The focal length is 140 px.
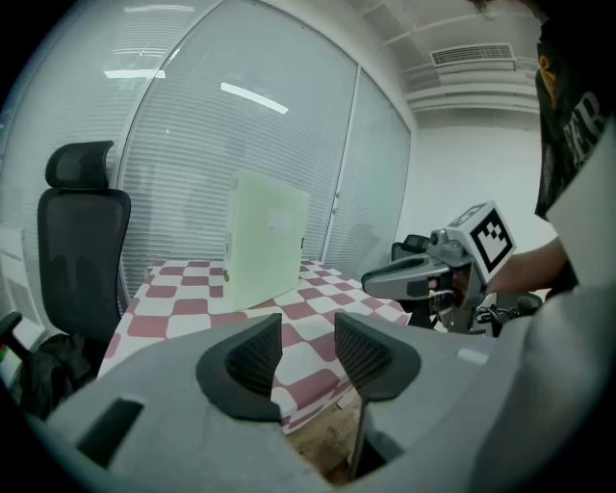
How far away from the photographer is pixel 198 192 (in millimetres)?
498

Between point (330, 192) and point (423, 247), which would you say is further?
point (423, 247)

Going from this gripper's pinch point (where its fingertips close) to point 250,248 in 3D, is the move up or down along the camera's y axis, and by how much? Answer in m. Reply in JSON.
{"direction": "up", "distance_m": 0.044}

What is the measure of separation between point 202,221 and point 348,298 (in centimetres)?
66.9

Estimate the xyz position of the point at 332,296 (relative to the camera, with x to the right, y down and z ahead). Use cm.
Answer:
(8.5, 18.5, 50.1)

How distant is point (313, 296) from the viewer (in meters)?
0.477

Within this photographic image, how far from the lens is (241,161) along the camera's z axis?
0.561 m

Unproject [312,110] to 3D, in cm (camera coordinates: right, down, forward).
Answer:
(2.0, -77.8, 66.3)

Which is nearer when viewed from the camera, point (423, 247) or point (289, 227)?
point (289, 227)

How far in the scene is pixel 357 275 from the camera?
1.320 m

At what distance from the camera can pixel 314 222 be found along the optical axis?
887mm

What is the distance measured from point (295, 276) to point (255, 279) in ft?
0.541

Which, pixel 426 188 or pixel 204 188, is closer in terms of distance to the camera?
pixel 204 188

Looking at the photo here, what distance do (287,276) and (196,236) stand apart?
44.7 cm

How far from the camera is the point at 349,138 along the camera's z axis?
33.20 inches

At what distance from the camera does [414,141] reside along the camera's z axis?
1.384 meters

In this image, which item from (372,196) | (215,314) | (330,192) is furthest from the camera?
(372,196)

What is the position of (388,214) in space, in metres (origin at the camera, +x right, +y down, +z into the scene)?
(0.825, -0.317, 1.384)

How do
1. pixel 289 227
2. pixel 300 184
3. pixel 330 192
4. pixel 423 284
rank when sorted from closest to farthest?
pixel 423 284 < pixel 289 227 < pixel 300 184 < pixel 330 192

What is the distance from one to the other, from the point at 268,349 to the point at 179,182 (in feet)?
2.238

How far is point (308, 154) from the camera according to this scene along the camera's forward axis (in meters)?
0.739

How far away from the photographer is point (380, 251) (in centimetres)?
147.2

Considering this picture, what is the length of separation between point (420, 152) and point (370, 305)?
2.008 meters

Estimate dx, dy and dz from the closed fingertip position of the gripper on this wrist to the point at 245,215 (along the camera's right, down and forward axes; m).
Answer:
(-0.140, -0.115, 0.177)

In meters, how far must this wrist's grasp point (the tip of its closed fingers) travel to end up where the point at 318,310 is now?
0.323

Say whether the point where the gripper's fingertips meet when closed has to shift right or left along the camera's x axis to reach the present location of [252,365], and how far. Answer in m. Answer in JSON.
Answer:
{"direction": "left", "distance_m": 0.044}

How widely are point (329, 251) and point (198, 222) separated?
796mm
